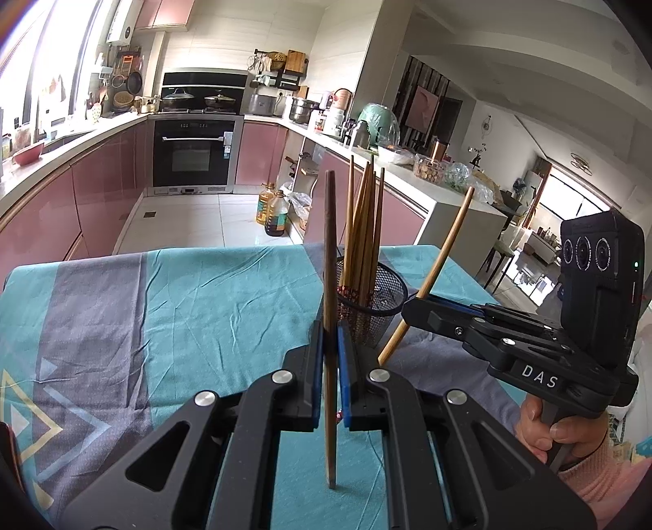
Estimate depth: the cloth at column 228, row 294. A rough figure will do. Tell me briefly.
12 in or so.
Point column 324, row 114 and point column 450, row 368: which of them is farther from the lens? Answer in a sentence.
Point column 324, row 114 is further.
Point column 268, row 233 — depth? A rough figure will do. Answer in a sentence.
It's roughly 71 in from the lens.
What is the distance between the camera and point column 246, row 427? A rough figure will do. Tell me briefly.
Close to 2 in.
From where this photo was taken, how far away is point column 440, row 117? A rough figure will do. Tell me briefly.
125 in from the camera.
Does point column 349, row 442 lie farther from the camera than point column 266, row 72? Write 1 for yes and 0 for no.
0
